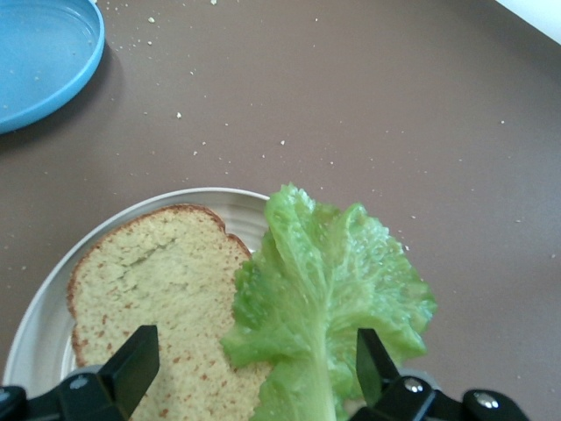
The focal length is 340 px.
To center on the lettuce seen at [328, 275], the arm must translate right.
The range from the camera to the lettuce seen at [328, 275] is 18.2 centimetres.
The gripper-frame vertical offset from the gripper line to the lettuce seen at [328, 275] comes out to 2.3 centimetres up.
